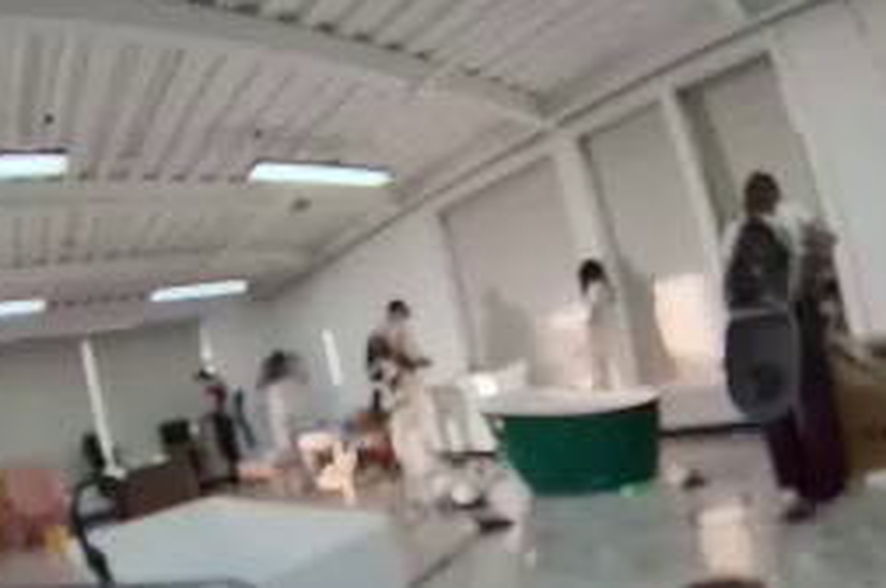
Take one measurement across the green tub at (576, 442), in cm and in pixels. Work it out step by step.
Actual size ~ 93.4 cm
Edge pixels: (499, 442), (656, 442)
Size in the image = 656 - 499 = 157 px
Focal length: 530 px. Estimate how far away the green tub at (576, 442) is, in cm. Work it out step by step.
Depth = focal length * actual size / size in the image = 530 * 93.4 / 157 = 315.3 cm
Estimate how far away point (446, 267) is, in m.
5.15
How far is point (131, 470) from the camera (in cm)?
324.3
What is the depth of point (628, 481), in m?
2.86
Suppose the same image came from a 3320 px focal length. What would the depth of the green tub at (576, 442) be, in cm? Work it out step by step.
Depth = focal length * actual size / size in the image = 3320 * 93.4 / 157 = 1975.1 cm
